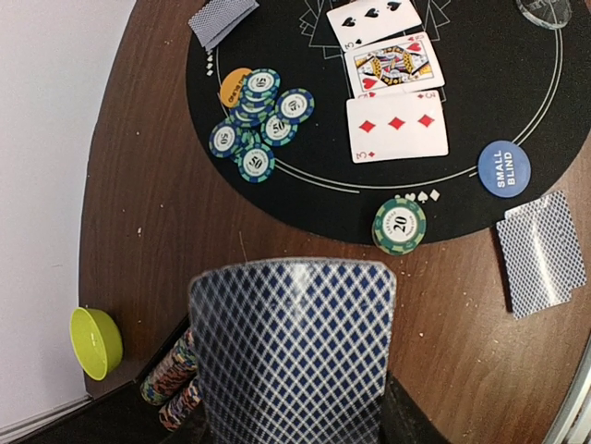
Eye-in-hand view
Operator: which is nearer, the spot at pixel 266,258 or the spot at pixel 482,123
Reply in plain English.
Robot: That's the spot at pixel 482,123.
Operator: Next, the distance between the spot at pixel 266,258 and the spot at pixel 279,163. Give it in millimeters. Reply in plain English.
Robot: Around 95 mm.
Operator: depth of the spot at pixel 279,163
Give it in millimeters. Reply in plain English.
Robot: I'd estimate 298 mm.
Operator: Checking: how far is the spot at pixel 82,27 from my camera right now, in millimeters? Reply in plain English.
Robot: 347 mm.
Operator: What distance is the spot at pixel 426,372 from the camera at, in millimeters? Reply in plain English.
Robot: Roughly 249 mm from the viewpoint.
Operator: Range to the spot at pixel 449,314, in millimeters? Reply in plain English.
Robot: Approximately 243 mm.
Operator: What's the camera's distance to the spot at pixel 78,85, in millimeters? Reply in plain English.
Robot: 380 mm.
